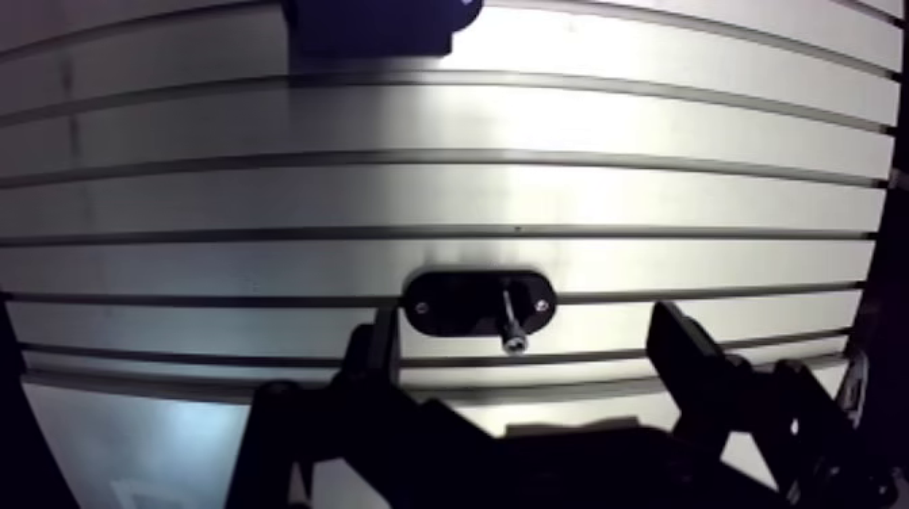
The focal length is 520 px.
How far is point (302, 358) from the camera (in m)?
0.370
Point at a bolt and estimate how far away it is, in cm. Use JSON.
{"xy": [510, 324], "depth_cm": 32.0}
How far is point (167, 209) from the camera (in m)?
0.324
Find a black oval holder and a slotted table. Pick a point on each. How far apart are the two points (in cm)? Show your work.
Black oval holder: pixel (453, 301), depth: about 34.6 cm
Slotted table: pixel (702, 176), depth: about 33.1 cm
Gap in the image plane: about 19.8 cm
Depth gap = 34.6 - 33.1 = 1.5 cm
Straight-line distance = sqrt(gap in the image plane^2 + depth gap^2) = sqrt(19.8^2 + 1.5^2) = 19.9 cm
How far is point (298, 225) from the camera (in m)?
0.333
